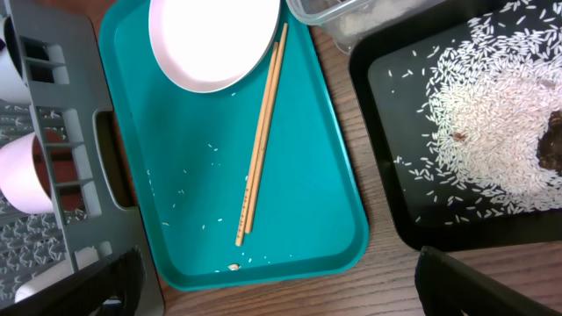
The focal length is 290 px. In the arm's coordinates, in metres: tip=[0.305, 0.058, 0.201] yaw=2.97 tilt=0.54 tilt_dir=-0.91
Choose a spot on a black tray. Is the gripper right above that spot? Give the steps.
Black tray: pixel (525, 227)
Spot straight below the gripper: (364, 177)
Error right in the picture ≈ 0.126 m
Error up in the picture ≈ -0.032 m
Picture right, in the arm's axes = (cos(yaw), sin(yaw)) = (cos(2.97), sin(2.97)) = (-0.985, 0.171)
Picture up, in the arm's axes = (-sin(yaw), cos(yaw)) = (-0.171, -0.985)
Move = error right × picture right + error up × picture up = 0.126 × (-0.985, 0.171) + (-0.032) × (-0.171, -0.985) = (-0.119, 0.053) m
Goal = tip + move = (0.305, 0.058) + (-0.119, 0.053) = (0.186, 0.111) m
Length of the move = √((-0.119)² + 0.053²) = 0.130 m
Lined up (within 0.02 m)? 0.130 ≥ 0.02, so no
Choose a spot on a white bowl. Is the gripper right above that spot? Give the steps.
White bowl: pixel (212, 35)
Spot straight below the gripper: (364, 177)
Error right in the picture ≈ -0.185 m
Error up in the picture ≈ 0.163 m
Picture right, in the arm's axes = (cos(yaw), sin(yaw)) = (cos(2.97), sin(2.97)) = (-0.985, 0.171)
Picture up, in the arm's axes = (-sin(yaw), cos(yaw)) = (-0.171, -0.985)
Move = error right × picture right + error up × picture up = -0.185 × (-0.985, 0.171) + 0.163 × (-0.171, -0.985) = (0.154, -0.192) m
Goal = tip + move = (0.305, 0.058) + (0.154, -0.192) = (0.459, -0.134) m
Length of the move = √(0.154² + (-0.192)²) = 0.246 m
Lined up (within 0.02 m)? 0.246 ≥ 0.02, so no
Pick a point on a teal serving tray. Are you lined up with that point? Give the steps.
Teal serving tray: pixel (188, 131)
Spot straight below the gripper: (364, 177)
Error right in the picture ≈ -0.225 m
Error up in the picture ≈ 0.046 m
Picture right, in the arm's axes = (cos(yaw), sin(yaw)) = (cos(2.97), sin(2.97)) = (-0.985, 0.171)
Picture up, in the arm's axes = (-sin(yaw), cos(yaw)) = (-0.171, -0.985)
Move = error right × picture right + error up × picture up = -0.225 × (-0.985, 0.171) + 0.046 × (-0.171, -0.985) = (0.214, -0.084) m
Goal = tip + move = (0.305, 0.058) + (0.214, -0.084) = (0.519, -0.026) m
Length of the move = √(0.214² + (-0.084)²) = 0.230 m
Lined up (within 0.02 m)? 0.230 ≥ 0.02, so no
